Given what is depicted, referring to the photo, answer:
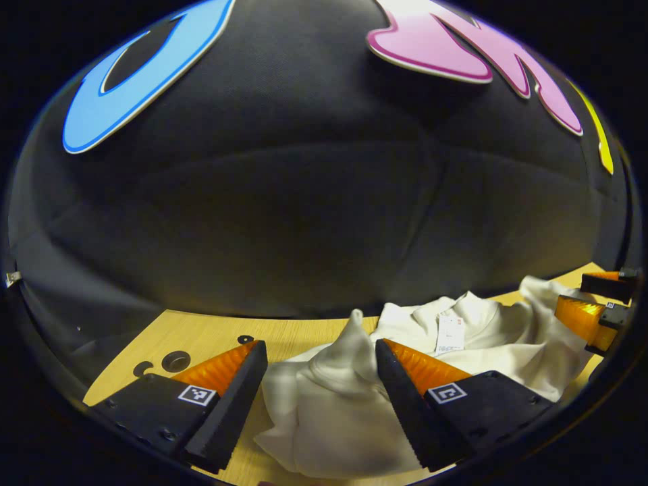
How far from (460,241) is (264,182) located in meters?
0.198

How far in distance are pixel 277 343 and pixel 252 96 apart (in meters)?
0.316

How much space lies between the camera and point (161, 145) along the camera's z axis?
4.98 inches

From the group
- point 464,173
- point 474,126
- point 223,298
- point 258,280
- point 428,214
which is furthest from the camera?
point 223,298

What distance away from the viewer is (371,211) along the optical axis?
174 mm

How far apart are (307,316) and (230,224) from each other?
0.186 metres

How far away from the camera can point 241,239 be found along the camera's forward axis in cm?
19.4

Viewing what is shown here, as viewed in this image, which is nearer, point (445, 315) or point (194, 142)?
point (194, 142)

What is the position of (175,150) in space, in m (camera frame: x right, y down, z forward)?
(-0.122, -0.088, 0.131)

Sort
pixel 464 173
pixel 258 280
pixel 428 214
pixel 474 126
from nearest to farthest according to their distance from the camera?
pixel 474 126 → pixel 464 173 → pixel 428 214 → pixel 258 280

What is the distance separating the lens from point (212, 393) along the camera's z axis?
0.054 metres

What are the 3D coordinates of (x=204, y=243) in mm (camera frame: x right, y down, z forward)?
(-123, 0, 197)

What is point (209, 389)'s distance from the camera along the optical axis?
61 mm

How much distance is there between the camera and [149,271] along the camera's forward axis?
0.754ft

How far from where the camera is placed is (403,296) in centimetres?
25.0

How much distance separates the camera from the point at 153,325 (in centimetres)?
29.9

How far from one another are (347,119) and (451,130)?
8.1 centimetres

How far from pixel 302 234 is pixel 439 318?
22.8 centimetres

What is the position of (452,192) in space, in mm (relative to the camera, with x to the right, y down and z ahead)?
(110, -50, 157)

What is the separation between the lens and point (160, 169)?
0.139 m

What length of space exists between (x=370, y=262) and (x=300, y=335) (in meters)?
0.163

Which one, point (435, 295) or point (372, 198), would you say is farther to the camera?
point (435, 295)

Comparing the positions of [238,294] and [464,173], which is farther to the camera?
[238,294]
